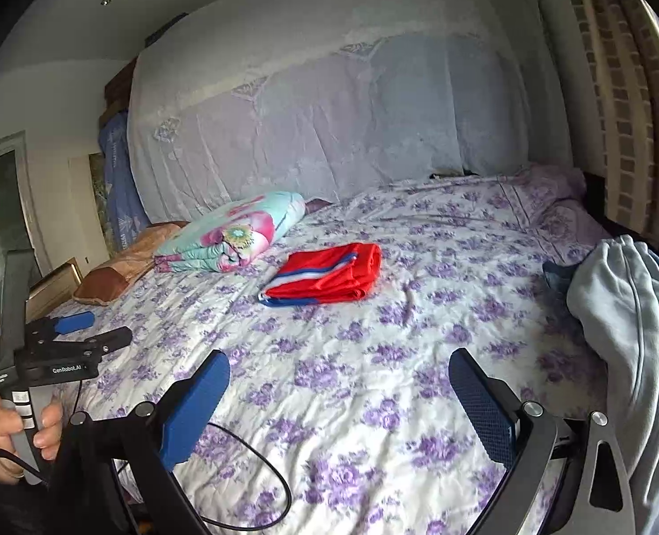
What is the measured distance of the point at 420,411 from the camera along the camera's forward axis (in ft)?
0.850

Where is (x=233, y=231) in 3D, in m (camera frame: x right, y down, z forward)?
(-0.265, -0.099, 0.721)

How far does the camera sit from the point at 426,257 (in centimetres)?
59.6

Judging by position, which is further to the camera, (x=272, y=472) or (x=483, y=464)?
(x=272, y=472)

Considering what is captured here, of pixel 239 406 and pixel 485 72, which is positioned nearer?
pixel 239 406

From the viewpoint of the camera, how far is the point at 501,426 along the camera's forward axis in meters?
0.059

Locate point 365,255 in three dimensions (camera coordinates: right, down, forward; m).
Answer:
(0.071, -0.024, 0.544)

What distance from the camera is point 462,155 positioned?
2.477ft

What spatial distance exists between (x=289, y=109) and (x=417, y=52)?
0.502 metres

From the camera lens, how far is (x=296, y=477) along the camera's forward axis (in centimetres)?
20.7

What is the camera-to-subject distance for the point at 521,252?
52.7 centimetres

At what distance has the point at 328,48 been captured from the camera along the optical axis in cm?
75.7

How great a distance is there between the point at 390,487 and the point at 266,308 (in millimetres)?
407

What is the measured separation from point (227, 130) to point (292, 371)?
0.993m

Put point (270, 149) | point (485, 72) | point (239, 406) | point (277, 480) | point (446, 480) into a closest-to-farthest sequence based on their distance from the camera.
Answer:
point (446, 480)
point (277, 480)
point (239, 406)
point (485, 72)
point (270, 149)

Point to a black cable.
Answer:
(288, 490)

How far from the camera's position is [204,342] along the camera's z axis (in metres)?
0.459

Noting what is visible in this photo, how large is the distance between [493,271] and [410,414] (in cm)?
36.4
